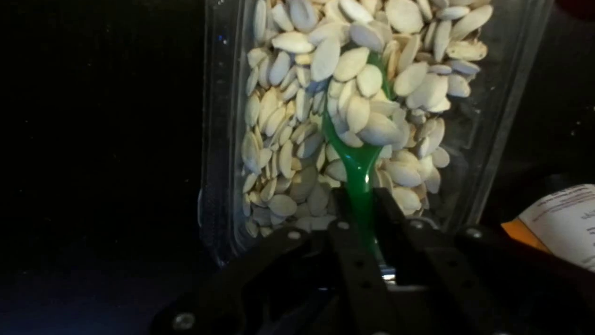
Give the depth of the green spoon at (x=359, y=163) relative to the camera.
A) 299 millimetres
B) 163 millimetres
B) 163 millimetres
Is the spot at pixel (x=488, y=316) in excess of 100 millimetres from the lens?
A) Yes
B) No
B) No
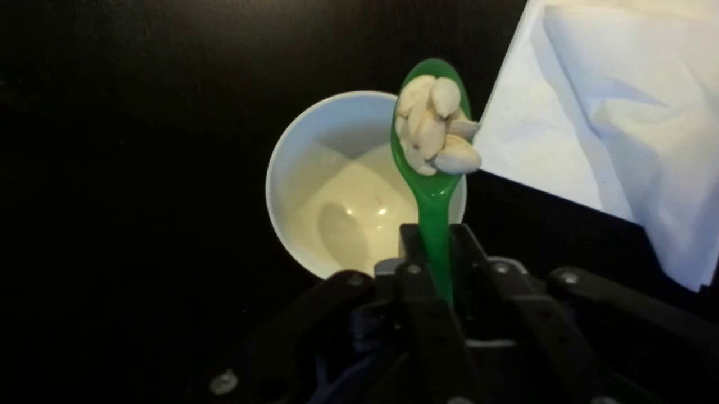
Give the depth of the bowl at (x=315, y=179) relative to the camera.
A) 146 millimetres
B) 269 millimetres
B) 269 millimetres
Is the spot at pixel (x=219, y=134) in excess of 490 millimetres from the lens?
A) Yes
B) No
B) No
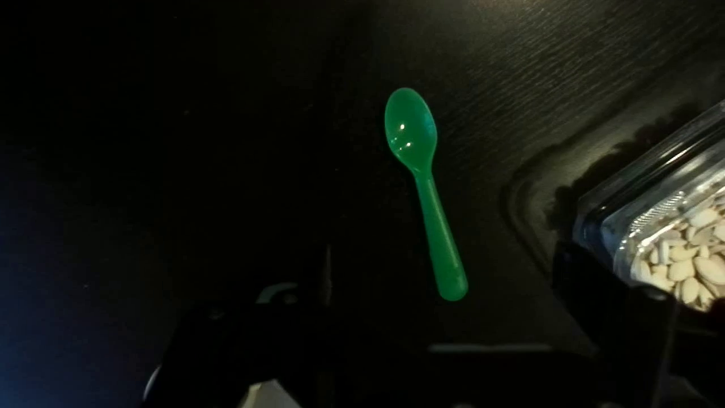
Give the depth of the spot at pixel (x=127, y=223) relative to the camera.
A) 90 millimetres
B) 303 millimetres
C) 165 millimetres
B) 303 millimetres
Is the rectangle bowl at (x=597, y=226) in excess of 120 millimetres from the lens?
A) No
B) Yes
B) Yes
